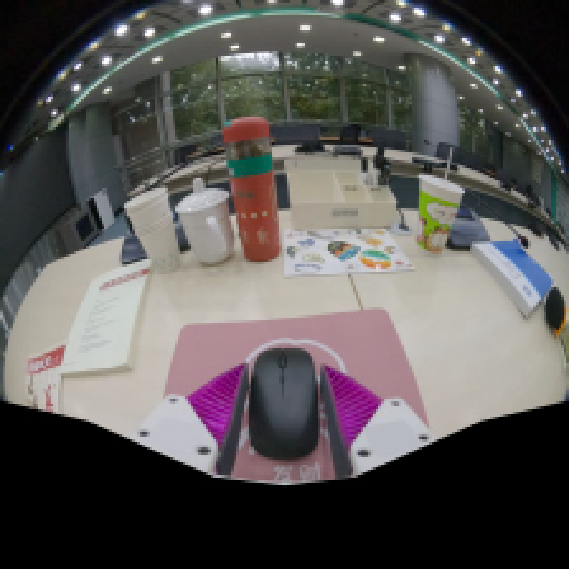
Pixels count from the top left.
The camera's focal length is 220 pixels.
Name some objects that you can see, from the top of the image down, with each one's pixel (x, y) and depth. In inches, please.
red bottle: [247, 138]; 9.4 in
beige desk organizer: [323, 191]; 17.6 in
white paper cup: [440, 199]; 10.6 in
white lidded mug: [204, 214]; 11.5 in
white paper cup: [161, 247]; 13.0 in
colorful sticker sheet: [321, 252]; 14.4 in
pink mouse pad: [364, 346]; 8.7 in

